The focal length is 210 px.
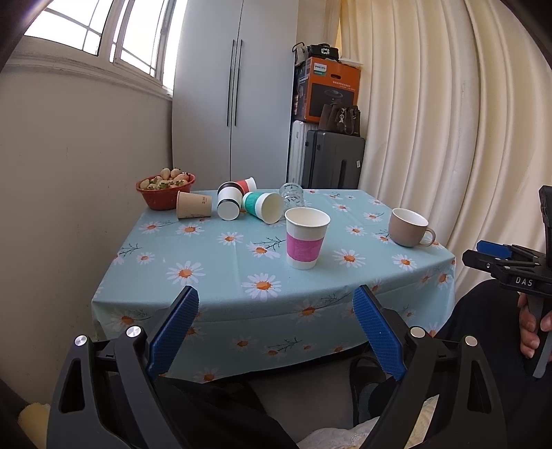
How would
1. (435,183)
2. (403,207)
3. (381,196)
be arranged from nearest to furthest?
(435,183) < (403,207) < (381,196)

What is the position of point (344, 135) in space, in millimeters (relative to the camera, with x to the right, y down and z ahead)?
(447, -638, 1288)

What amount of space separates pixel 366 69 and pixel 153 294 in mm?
1810

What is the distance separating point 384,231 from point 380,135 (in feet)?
3.38

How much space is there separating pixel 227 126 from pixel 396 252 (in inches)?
62.47

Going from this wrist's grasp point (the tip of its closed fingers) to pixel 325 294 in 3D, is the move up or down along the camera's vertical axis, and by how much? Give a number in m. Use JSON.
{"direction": "down", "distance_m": 0.066}

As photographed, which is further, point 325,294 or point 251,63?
point 251,63

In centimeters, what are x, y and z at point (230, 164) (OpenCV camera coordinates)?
(-39.4, -55.6, 171.5)

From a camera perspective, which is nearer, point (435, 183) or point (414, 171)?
point (435, 183)

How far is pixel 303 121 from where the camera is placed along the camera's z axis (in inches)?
59.10

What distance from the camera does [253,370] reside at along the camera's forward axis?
386mm

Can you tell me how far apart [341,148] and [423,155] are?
0.57m

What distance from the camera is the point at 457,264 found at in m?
0.73

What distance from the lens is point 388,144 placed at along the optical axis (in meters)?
1.14

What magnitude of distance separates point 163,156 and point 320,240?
59.82 inches

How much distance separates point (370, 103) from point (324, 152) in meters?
0.53

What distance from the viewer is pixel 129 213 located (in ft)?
2.90

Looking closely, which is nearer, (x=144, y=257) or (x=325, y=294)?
(x=325, y=294)

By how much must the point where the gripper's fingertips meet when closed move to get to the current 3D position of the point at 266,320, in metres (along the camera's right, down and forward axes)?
(-0.018, 0.106, 0.183)

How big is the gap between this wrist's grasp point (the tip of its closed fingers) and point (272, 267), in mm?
233

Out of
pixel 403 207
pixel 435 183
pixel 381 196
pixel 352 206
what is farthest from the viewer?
pixel 381 196

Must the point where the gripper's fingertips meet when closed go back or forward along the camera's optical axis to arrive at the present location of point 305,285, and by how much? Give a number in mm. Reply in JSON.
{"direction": "forward", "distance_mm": 193}

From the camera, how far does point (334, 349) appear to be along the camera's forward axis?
0.43 m

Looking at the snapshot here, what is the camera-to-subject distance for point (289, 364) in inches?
16.26

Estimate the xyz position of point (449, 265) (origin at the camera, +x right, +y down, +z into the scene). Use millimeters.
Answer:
(451, 90, 420)

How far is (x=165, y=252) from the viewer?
14.54 inches

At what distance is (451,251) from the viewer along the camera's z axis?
2.518 feet
